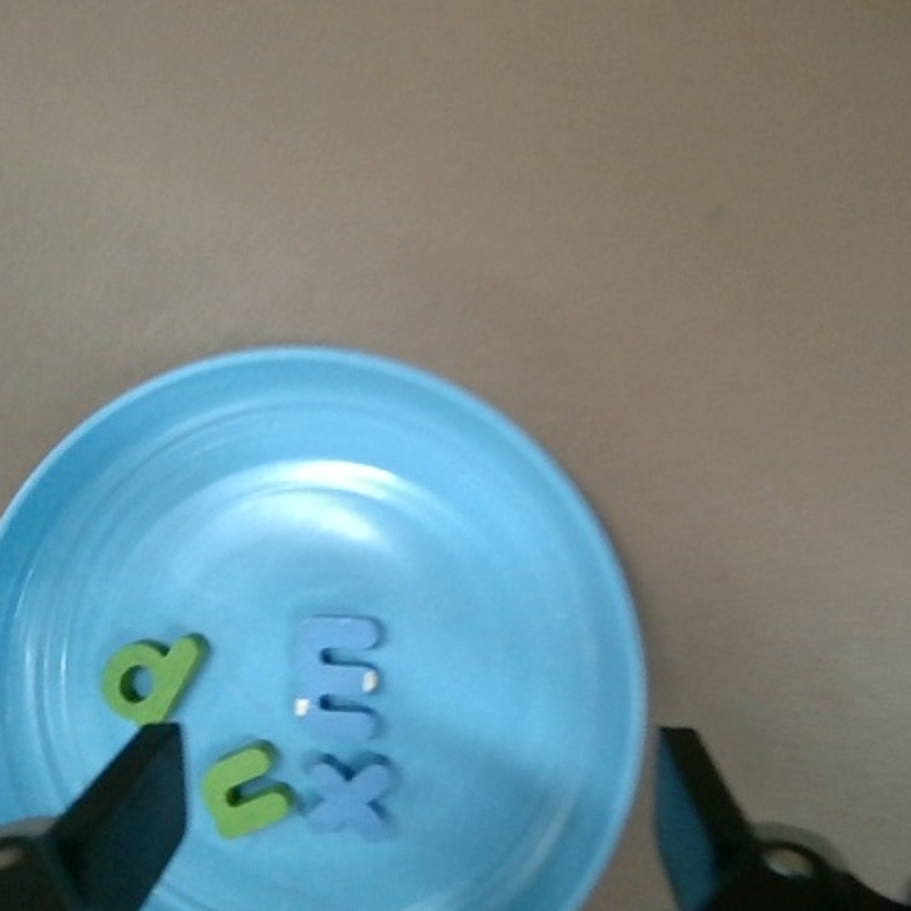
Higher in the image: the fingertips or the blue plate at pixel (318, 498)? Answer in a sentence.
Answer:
In the image, the blue plate at pixel (318, 498) appears higher than the fingertips.
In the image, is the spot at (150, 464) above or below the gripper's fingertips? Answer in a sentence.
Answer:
The spot at (150, 464) appears above the gripper's fingertips in the image.
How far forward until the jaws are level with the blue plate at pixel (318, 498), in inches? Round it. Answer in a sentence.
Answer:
The forward offset of the blue plate at pixel (318, 498) from the gripper's fingertips along the gripper's axis is 4 inches.
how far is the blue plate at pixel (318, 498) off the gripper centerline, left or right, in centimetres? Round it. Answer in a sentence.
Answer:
The side offset from the fingertips to the blue plate at pixel (318, 498) works out to 4 centimetres left.
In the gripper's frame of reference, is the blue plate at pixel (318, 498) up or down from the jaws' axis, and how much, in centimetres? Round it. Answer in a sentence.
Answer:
In the gripper's frame, the vertical correction needed to align with the blue plate at pixel (318, 498) is 4 centimetres up.
